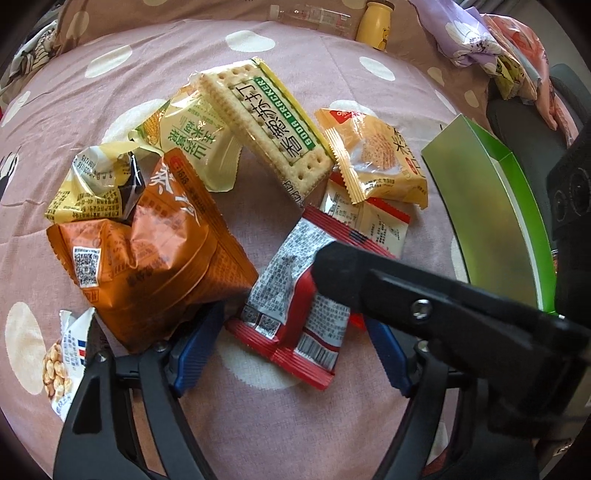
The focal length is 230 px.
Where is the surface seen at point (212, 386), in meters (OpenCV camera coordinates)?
(-0.044, 0.077, 0.096)

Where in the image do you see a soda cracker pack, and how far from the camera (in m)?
[266, 125], 0.119 m

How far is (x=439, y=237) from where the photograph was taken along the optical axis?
7.01 inches

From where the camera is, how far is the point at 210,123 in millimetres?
116

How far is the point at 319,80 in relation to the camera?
0.208 metres

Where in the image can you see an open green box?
(491, 229)

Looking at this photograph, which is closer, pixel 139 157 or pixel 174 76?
pixel 139 157

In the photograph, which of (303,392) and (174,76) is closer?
(303,392)

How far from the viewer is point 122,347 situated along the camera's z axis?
0.087m

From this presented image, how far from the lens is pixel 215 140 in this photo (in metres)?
0.120

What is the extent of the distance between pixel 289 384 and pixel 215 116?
0.160 m

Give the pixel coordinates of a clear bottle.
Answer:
(314, 16)

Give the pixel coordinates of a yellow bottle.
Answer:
(375,24)

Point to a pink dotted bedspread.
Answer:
(295, 44)

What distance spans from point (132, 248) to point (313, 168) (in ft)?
0.365

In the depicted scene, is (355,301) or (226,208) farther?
(226,208)

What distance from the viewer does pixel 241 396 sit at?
3.87 inches

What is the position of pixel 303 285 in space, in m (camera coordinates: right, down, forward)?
(0.004, 0.022, 0.108)

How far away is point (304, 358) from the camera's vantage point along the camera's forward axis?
0.104 metres

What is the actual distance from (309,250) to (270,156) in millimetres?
56

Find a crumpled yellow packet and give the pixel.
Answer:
[92, 184]

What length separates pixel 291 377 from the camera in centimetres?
10.9

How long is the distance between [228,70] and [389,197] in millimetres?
144
